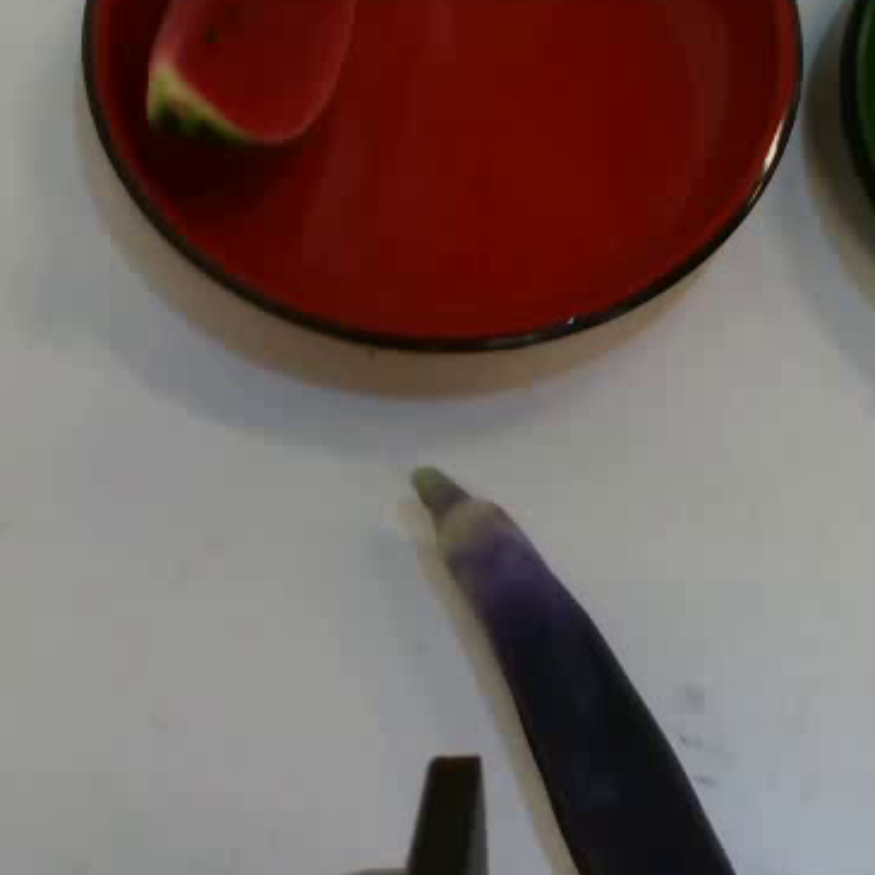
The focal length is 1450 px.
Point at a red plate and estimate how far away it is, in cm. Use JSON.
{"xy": [483, 324], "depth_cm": 48.3}
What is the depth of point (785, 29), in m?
0.51
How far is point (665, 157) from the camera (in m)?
0.53
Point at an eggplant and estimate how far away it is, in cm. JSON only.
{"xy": [595, 734], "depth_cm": 42.8}
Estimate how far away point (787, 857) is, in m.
0.45
